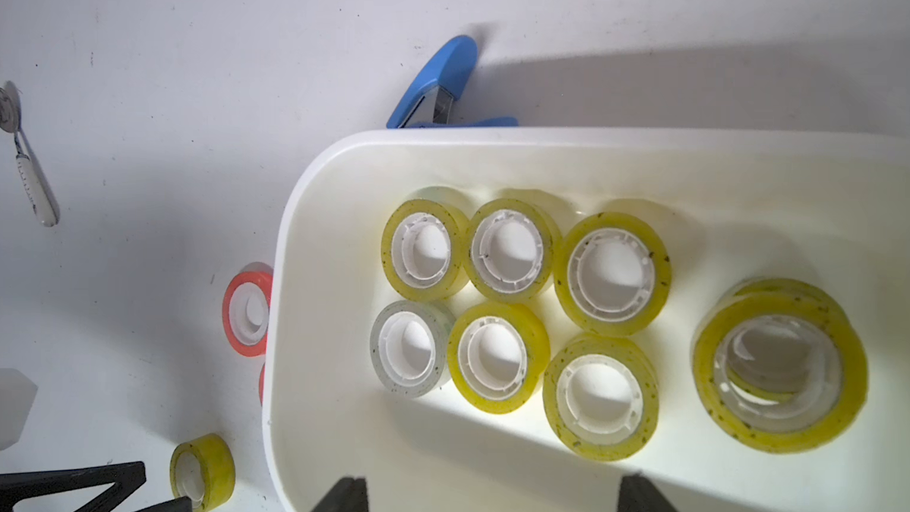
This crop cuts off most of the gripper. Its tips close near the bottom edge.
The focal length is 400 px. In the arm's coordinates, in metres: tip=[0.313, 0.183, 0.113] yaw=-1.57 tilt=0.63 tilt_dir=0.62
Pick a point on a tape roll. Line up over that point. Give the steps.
Tape roll: pixel (497, 342)
Spot straight below the gripper: (568, 399)
Error right in the image ≈ -0.040 m
Error up in the image ≈ 0.020 m
Image right, in the arm's axes = (cos(yaw), sin(yaw)) = (cos(-1.57), sin(-1.57)) = (0.001, -1.000)
Image up, in the arm's axes = (-sin(yaw), cos(yaw)) = (1.000, 0.001)
Move = error right * image right + error up * image up = -0.040 * (0.001, -1.000) + 0.020 * (1.000, 0.001) = (0.020, 0.040) m
Target = tip + move = (0.313, 0.183) + (0.020, 0.040) = (0.333, 0.223) m
Length of the move = sqrt(0.020^2 + 0.040^2) = 0.045 m
Lined up to begin with (within 0.02 m)? 0.045 >= 0.02, so no
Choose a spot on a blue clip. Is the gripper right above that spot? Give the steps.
Blue clip: pixel (422, 110)
Spot straight below the gripper: (568, 399)
Error right in the image ≈ -0.075 m
Error up in the image ≈ 0.131 m
Image right, in the arm's axes = (cos(yaw), sin(yaw)) = (cos(-1.57), sin(-1.57)) = (0.001, -1.000)
Image up, in the arm's axes = (-sin(yaw), cos(yaw)) = (1.000, 0.001)
Move = error right * image right + error up * image up = -0.075 * (0.001, -1.000) + 0.131 * (1.000, 0.001) = (0.131, 0.075) m
Target = tip + move = (0.313, 0.183) + (0.131, 0.075) = (0.444, 0.258) m
Length of the move = sqrt(0.131^2 + 0.075^2) = 0.151 m
Lined up (within 0.02 m)? 0.151 >= 0.02, so no
